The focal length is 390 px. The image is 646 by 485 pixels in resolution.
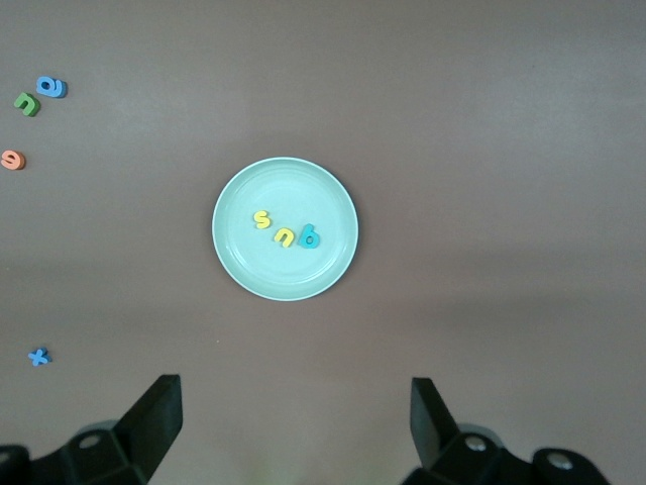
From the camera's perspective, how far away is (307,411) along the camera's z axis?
0.618m

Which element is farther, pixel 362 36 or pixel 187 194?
pixel 187 194

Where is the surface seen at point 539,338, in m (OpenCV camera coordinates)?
(0.325, 0.144, 0.588)

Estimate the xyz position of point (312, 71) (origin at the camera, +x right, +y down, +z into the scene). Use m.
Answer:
(-0.017, -0.229, 0.517)

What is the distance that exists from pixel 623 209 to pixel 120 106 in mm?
715

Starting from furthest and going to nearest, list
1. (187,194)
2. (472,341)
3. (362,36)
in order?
1. (472,341)
2. (187,194)
3. (362,36)

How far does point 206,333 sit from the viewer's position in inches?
23.36

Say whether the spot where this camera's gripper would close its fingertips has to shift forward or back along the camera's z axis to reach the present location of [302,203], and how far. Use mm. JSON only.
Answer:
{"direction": "forward", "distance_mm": 382}

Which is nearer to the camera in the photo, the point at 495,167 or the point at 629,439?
the point at 495,167

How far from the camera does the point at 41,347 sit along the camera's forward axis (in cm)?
60.1

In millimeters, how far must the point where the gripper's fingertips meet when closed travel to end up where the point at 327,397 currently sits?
484

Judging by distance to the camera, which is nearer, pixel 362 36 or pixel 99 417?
pixel 362 36

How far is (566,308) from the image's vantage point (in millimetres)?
578

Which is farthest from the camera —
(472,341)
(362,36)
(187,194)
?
(472,341)

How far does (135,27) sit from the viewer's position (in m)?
0.508

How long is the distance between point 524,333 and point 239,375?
440mm

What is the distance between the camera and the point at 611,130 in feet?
1.729

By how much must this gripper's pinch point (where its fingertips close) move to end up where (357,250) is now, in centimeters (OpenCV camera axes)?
(5.7, -5.1, 40.0)

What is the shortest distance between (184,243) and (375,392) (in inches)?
14.57

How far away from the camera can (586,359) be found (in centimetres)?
59.4

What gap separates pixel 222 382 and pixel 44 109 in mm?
466

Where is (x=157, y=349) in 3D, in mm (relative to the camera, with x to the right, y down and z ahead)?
(-258, 162, 600)

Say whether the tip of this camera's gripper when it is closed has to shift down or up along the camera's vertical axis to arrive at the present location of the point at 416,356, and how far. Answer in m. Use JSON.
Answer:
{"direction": "down", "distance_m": 0.111}

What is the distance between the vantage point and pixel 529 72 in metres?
0.513

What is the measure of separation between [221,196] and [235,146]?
0.074 m

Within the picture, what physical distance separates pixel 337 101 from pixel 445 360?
41.2cm

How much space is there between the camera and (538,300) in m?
0.576
